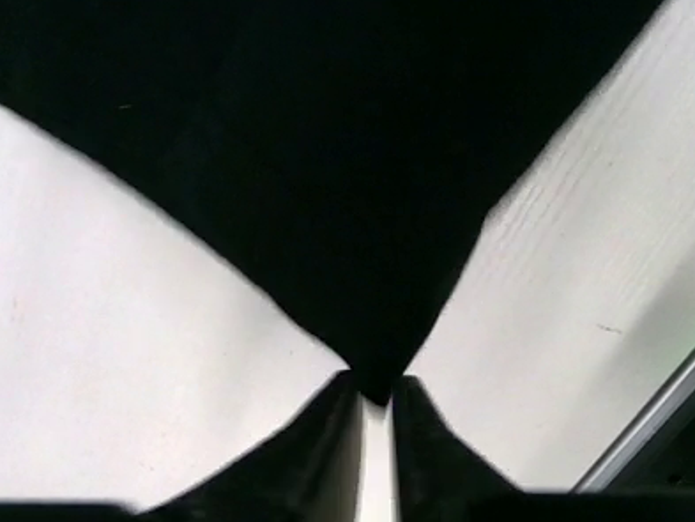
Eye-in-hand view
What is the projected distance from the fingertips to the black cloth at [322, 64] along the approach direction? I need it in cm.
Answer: 10.3 centimetres
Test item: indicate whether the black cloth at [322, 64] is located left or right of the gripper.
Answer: left
